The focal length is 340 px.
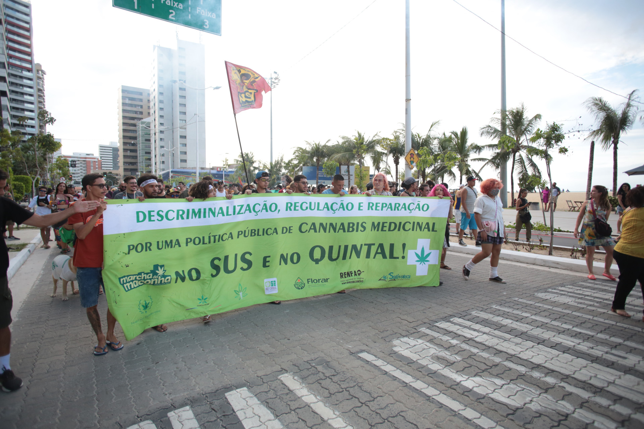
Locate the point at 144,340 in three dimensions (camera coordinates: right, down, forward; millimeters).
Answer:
(-2051, 1452, 3922)

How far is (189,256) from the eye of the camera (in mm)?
4172

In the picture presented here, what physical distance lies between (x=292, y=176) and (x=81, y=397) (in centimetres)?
4978

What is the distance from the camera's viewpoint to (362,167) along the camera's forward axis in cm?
3988

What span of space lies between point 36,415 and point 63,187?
9005 mm

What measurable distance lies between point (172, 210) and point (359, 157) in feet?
106

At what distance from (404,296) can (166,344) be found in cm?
348

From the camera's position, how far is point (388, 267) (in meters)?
5.71

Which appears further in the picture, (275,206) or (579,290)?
(579,290)

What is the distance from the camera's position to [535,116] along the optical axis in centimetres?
2689

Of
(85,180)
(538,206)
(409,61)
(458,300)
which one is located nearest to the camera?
(85,180)

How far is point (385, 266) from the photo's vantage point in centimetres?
570

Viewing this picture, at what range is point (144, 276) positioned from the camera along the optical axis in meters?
3.83

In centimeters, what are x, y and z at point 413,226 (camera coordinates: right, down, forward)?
(159, 20, 588)

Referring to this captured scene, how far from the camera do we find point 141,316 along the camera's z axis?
378cm

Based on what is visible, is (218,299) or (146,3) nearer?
(218,299)

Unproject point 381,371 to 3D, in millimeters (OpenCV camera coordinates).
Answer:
(556, 1465, 3180)

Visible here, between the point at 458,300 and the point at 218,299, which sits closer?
the point at 218,299

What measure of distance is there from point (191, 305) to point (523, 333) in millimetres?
3998

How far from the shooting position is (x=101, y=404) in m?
2.73

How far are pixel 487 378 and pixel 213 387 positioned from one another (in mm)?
2430

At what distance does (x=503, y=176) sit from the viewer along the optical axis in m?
26.2

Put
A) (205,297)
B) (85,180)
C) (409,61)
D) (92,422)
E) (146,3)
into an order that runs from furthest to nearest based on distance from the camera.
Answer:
(409,61) > (146,3) > (205,297) > (85,180) > (92,422)
